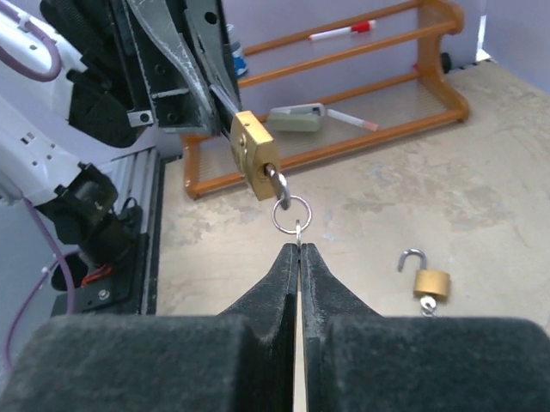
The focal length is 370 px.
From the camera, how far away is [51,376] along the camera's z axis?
0.033 meters

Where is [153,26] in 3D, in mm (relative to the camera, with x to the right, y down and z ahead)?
(-68, -101, 215)

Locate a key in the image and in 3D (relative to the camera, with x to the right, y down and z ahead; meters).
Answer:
(278, 185), at (0.002, -0.008, 0.155)

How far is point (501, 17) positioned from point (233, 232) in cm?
65.9

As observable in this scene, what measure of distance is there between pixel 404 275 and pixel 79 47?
0.403 m

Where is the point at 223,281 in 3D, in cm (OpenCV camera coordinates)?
(-6.9, 10.2, 50.8)

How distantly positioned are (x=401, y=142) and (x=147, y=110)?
477 millimetres

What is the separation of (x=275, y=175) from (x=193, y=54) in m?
0.107

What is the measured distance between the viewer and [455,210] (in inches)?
19.18

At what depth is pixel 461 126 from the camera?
61.3 cm

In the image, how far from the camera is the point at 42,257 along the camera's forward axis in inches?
25.06

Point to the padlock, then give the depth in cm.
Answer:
(252, 156), 15.3 cm

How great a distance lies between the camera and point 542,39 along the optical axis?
60.9cm

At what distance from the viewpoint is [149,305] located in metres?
0.513

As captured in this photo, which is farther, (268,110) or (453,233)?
(268,110)

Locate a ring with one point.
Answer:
(291, 215)

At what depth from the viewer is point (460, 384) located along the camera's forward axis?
30mm

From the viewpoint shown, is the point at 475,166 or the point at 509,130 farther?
the point at 509,130

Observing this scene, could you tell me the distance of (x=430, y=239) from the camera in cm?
46.4

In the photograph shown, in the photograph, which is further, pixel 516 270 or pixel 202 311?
pixel 202 311
